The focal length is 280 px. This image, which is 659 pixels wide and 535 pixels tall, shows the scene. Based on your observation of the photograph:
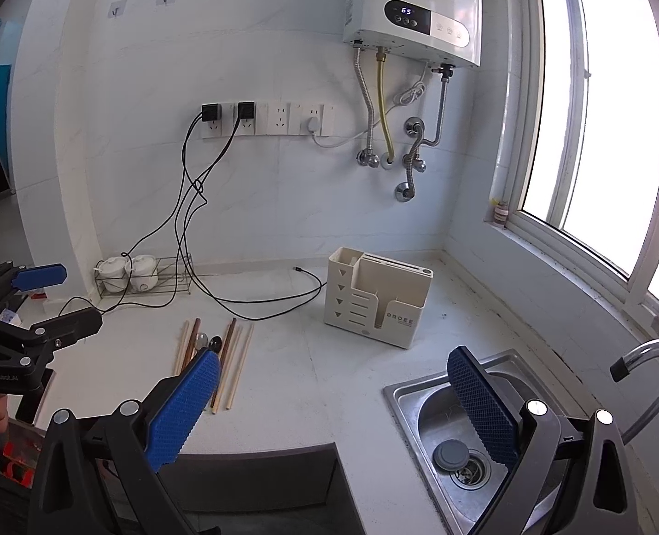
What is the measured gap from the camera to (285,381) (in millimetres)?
501

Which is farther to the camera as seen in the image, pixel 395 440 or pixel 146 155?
pixel 146 155

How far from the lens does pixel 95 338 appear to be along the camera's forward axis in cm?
50.4

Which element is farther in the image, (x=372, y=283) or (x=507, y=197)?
(x=507, y=197)

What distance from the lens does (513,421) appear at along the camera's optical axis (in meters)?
0.062

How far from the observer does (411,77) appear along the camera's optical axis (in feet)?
2.137

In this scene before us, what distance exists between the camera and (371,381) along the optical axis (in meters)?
0.514

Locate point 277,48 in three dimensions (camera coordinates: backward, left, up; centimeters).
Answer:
(-54.4, 13.2, 55.2)

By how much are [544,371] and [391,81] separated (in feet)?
2.840

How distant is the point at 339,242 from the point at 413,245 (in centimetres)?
26.9

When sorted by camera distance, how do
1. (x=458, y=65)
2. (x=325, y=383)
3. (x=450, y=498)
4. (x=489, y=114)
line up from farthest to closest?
(x=489, y=114) > (x=458, y=65) > (x=325, y=383) > (x=450, y=498)

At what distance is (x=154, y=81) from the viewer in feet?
1.641

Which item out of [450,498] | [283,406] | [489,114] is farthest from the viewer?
[489,114]

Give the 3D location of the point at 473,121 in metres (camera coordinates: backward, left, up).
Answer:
(-0.748, -0.468, 0.480)

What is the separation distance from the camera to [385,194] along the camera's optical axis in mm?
830

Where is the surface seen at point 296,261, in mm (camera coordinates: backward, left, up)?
(-871, 101, 20)

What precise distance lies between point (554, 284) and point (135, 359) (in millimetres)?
996

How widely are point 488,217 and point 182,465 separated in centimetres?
101.9

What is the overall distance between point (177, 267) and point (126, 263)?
167 mm

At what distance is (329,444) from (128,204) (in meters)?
0.781

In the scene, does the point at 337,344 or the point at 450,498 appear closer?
the point at 450,498

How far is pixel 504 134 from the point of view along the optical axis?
651 millimetres

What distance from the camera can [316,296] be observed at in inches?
29.80
